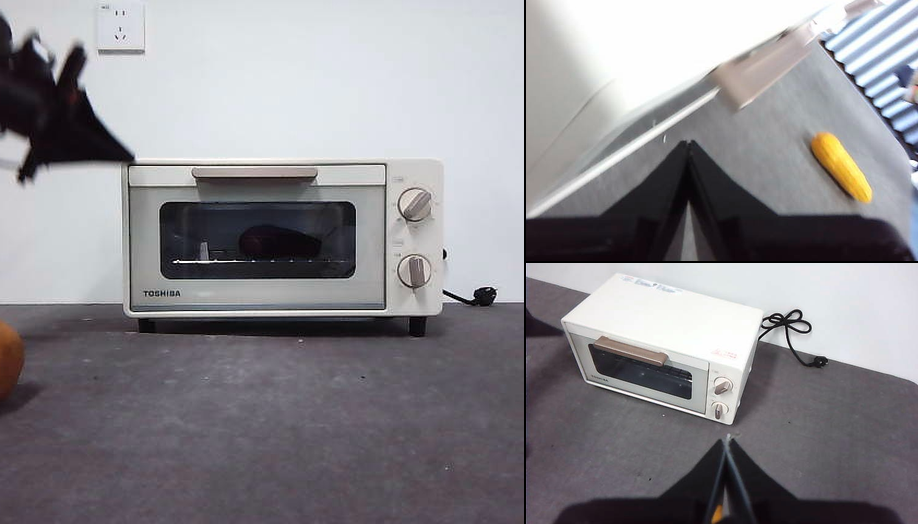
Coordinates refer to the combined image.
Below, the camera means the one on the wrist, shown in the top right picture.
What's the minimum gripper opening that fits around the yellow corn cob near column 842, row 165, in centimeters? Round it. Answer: About 5 cm, judging by the image.
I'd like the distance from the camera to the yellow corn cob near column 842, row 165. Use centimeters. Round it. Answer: It's about 55 cm away.
